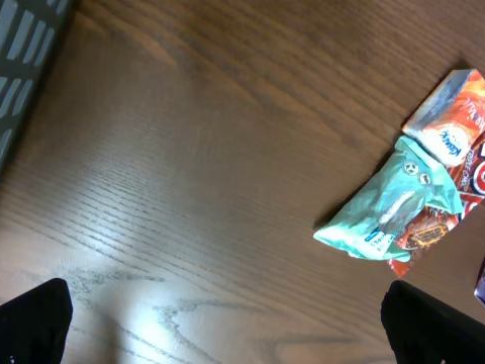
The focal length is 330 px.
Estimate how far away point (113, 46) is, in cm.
26.3
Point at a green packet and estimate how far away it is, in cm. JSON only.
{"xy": [411, 185], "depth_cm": 28.1}
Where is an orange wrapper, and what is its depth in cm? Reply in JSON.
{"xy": [455, 115], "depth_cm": 27.9}
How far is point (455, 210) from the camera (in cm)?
28.3
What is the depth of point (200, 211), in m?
0.301
